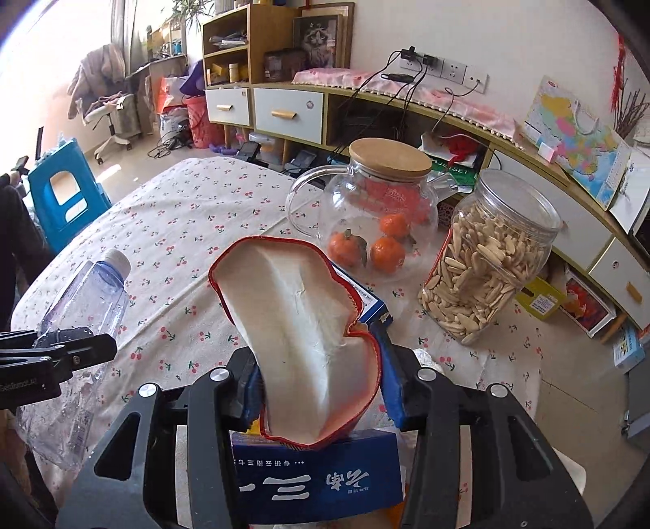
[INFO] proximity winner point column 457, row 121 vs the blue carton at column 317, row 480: The blue carton at column 317, row 480.
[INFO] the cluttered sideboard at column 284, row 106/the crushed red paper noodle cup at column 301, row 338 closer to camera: The crushed red paper noodle cup.
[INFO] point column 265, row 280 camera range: 109 mm.
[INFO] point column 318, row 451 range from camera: 116 mm.
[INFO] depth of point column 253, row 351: 93 mm.
